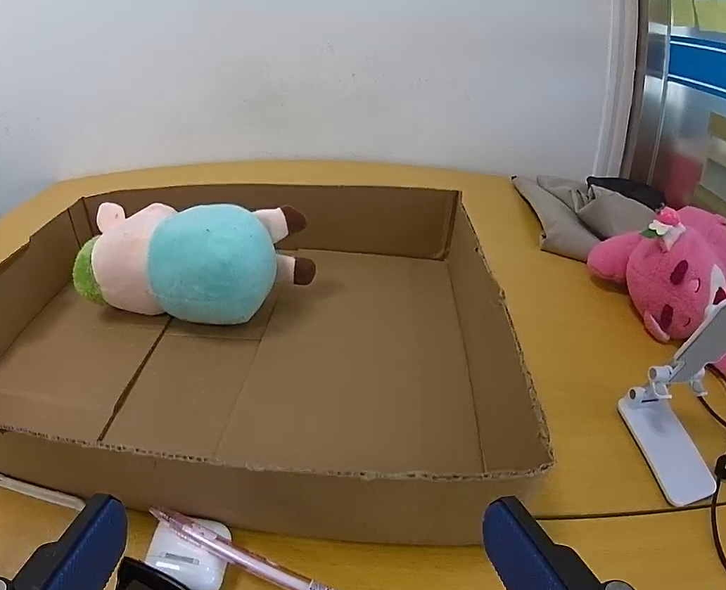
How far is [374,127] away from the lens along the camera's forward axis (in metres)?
0.86

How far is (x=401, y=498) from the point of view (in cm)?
16.6

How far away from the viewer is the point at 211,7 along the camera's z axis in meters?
0.71

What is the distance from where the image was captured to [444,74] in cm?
79.9

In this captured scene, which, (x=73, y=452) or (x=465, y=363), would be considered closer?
(x=73, y=452)

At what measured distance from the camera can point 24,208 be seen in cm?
72.6

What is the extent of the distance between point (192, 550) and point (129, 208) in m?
0.41

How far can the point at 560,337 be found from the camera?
38.9 centimetres

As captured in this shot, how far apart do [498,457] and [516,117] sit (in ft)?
2.67

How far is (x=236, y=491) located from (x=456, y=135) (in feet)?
2.81

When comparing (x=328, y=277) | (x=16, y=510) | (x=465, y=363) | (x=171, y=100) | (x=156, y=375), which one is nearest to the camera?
(x=16, y=510)

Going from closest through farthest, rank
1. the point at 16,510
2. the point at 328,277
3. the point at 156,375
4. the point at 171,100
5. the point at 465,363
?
the point at 16,510 < the point at 156,375 < the point at 465,363 < the point at 328,277 < the point at 171,100

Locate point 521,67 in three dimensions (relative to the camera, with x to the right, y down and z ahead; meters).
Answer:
(0.341, -0.486, 0.776)

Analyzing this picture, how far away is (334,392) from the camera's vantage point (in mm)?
298

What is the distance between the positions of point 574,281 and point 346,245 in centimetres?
28.2

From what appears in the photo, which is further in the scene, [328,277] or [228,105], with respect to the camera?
[228,105]

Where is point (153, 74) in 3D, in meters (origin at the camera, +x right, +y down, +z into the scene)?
(-0.432, -0.511, 0.784)

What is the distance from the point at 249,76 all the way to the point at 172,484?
0.85 metres

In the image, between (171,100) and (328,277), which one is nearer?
(328,277)

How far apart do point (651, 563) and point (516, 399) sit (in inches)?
5.99

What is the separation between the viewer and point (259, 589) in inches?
6.95

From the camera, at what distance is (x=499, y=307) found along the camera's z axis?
26.8cm

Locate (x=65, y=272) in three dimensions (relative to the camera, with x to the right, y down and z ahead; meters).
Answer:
(-0.337, -0.040, 0.413)
